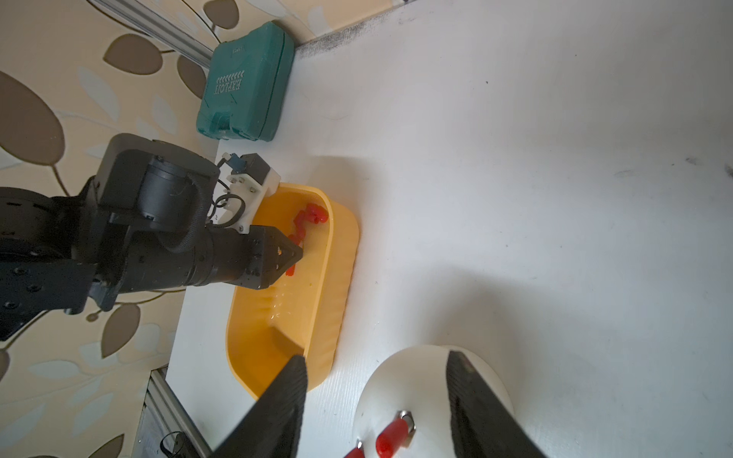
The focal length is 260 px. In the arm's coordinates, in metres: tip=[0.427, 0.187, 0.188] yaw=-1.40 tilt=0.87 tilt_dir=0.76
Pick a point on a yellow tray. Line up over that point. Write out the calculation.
Yellow tray: pixel (286, 318)
Spot straight below the gripper: (479, 321)
Offset right in the picture ~ -0.279 m
Offset up in the picture ~ -0.017 m
Picture right, in the arm's axes = (cos(yaw), sin(yaw)) = (cos(-1.40), sin(-1.40)) = (0.170, -0.985)
Picture up, in the arm's axes = (-sin(yaw), cos(yaw)) = (0.985, 0.170)
Move = offset right * picture right + offset up * picture up = -0.279 * (0.170, -0.985) + (-0.017) * (0.985, 0.170) = (-0.064, 0.272) m
Target = tip + move = (0.427, 0.187) + (-0.064, 0.272) = (0.363, 0.459) m
Length of the move = sqrt((-0.064)**2 + 0.272**2) = 0.279 m
Lined up to begin with (within 0.02 m)? 0.279 >= 0.02, so no
